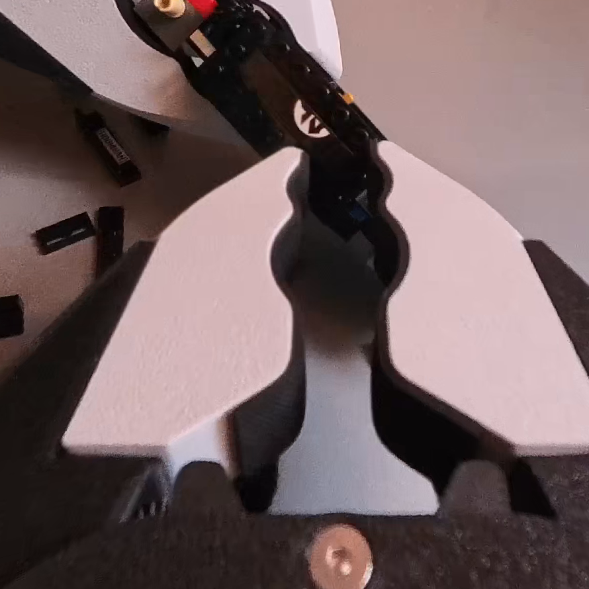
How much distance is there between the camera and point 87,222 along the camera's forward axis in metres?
0.18

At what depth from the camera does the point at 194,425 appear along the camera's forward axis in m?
0.07

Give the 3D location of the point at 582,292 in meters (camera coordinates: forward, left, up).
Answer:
(0.083, -0.046, 0.001)

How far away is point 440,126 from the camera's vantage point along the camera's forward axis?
23.4 cm

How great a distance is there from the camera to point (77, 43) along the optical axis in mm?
138

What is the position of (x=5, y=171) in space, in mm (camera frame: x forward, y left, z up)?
(185, 97, 44)

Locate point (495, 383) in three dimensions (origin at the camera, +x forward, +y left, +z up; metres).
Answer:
(0.072, -0.027, -0.011)

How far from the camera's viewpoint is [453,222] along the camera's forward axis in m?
0.10

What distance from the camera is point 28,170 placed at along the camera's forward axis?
0.19 m

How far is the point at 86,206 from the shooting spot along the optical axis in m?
0.19

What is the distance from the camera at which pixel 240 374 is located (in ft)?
0.25

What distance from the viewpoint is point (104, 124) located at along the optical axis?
0.637 feet
